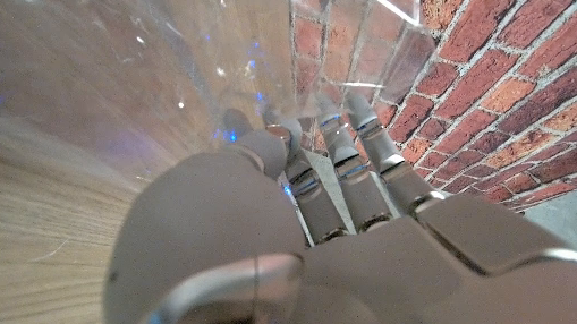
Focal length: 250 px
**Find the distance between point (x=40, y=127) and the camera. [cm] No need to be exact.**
14 cm

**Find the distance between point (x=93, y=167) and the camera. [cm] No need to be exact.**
18 cm

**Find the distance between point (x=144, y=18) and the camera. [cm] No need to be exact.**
19 cm

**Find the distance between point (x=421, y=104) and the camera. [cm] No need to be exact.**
57 cm

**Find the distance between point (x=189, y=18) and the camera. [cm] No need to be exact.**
23 cm

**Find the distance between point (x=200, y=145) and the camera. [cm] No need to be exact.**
28 cm

